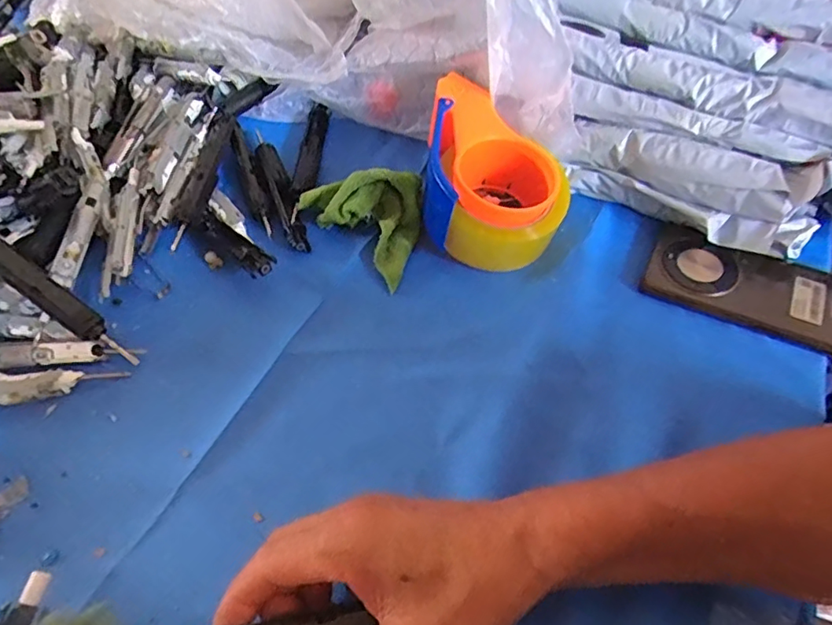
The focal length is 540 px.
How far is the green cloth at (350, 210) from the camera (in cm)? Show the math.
Edges: (391, 170), (391, 294)
Actual size ≈ 10.1 cm
Size in the image = 294 - 170 = 124 px
Distance = focal length * actual size / size in the image = 540 * 10.1 / 124 = 44.0 cm
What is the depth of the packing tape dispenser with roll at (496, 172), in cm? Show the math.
Edges: (485, 89), (485, 271)
Actual size ≈ 14.7 cm
Size in the image = 271 - 89 = 182 px
Distance = focal length * actual size / size in the image = 540 * 14.7 / 182 = 43.6 cm
